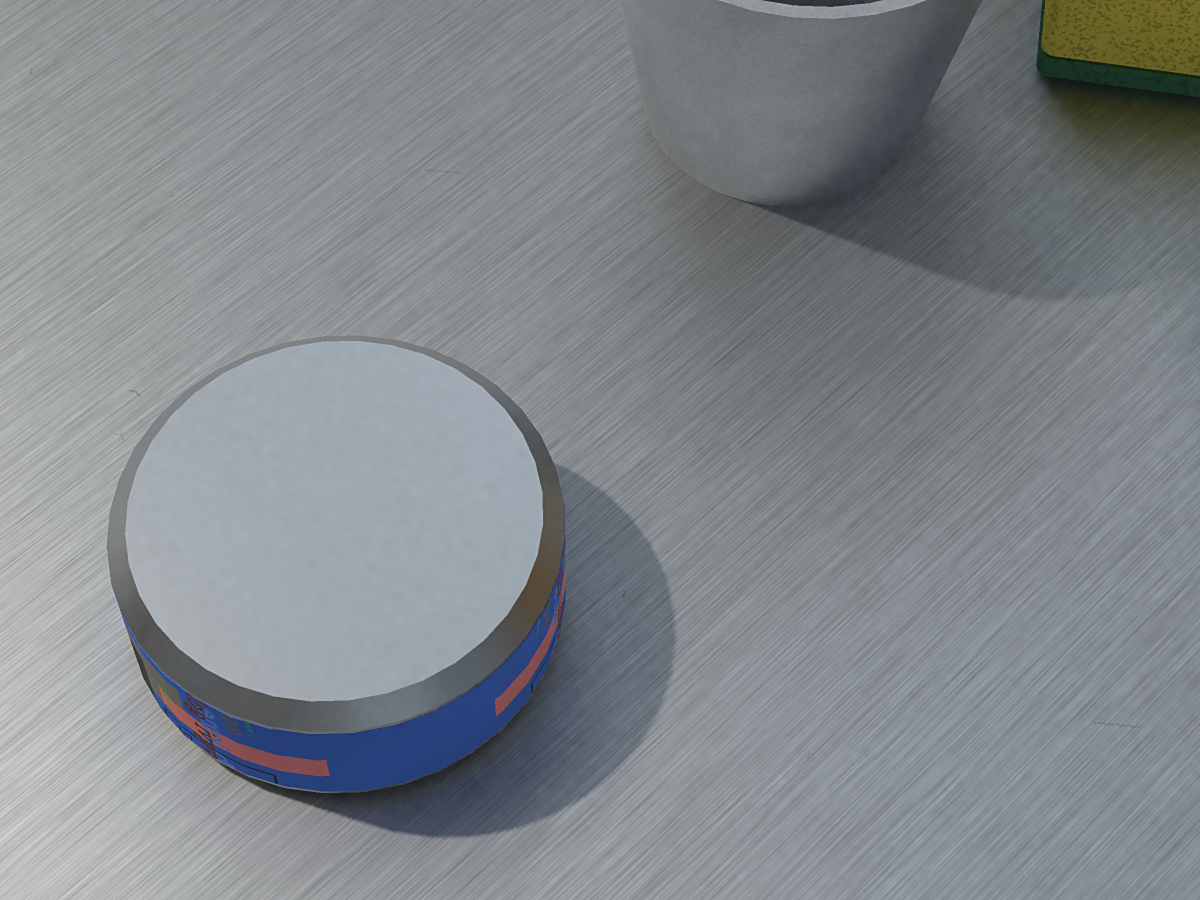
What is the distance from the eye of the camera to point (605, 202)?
1.700 ft

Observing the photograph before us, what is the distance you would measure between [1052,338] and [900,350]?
33mm

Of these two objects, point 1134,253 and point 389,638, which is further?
point 1134,253

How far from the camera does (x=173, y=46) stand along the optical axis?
540 millimetres

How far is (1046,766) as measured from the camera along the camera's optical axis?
44.9 centimetres

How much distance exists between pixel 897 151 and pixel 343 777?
188 mm

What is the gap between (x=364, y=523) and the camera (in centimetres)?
43.4

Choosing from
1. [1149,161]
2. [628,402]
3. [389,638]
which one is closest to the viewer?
[389,638]

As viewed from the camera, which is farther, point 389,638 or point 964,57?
point 964,57

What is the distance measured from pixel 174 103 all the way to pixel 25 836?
177mm

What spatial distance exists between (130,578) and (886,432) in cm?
15.9

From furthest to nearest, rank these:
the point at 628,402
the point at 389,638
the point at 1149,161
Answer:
the point at 1149,161, the point at 628,402, the point at 389,638

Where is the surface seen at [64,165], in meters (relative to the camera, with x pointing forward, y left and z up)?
(0.522, 0.118, 0.063)

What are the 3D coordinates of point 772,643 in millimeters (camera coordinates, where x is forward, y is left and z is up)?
(462, -34, -38)

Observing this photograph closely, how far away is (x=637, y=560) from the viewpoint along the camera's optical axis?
0.47 meters

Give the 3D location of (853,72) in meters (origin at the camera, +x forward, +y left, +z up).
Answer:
(0.467, -0.050, 0.075)

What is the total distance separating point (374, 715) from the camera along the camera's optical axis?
0.42 metres

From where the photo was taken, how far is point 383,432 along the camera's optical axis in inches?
17.51

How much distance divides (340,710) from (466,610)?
0.095ft

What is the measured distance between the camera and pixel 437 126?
1.735 ft

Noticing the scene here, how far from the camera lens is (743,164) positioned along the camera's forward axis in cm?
50.4

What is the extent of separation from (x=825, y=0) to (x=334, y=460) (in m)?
0.18
